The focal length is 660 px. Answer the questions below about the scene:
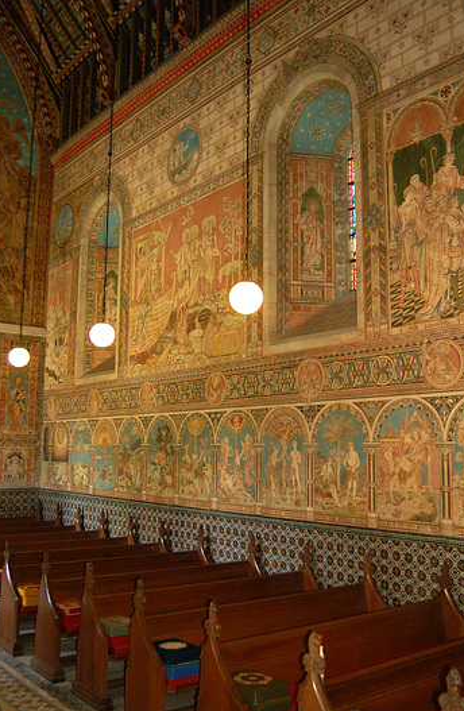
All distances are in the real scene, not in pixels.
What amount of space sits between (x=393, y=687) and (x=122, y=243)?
33.6 ft

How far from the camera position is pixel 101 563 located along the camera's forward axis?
8.57 metres

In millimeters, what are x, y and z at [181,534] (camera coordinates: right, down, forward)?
(-799, 2837, 10467)

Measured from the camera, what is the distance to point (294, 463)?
28.2ft

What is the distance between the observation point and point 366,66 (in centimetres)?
836

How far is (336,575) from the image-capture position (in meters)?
7.78

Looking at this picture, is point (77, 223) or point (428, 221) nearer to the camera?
point (428, 221)

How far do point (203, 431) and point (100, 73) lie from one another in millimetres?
8297

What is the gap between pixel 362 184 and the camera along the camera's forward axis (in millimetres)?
8224

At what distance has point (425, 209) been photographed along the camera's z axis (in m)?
7.44

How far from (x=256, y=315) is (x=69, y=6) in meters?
9.33

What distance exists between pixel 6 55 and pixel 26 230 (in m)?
4.18

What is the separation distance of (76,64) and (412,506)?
42.3 ft

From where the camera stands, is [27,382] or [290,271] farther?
[27,382]

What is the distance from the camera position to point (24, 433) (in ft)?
50.1

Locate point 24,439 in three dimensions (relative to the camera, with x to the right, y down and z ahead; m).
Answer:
(-4.75, 1.92, 15.25)

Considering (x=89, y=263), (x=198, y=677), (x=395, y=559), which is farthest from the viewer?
(x=89, y=263)

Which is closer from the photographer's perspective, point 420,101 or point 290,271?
point 420,101

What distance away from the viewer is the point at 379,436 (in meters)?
7.54

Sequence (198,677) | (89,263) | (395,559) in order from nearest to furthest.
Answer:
(198,677)
(395,559)
(89,263)

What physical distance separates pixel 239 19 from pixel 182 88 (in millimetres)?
1708

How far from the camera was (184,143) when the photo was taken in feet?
37.7

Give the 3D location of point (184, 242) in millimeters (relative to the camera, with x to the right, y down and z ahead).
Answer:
(-811, -1923, 11238)
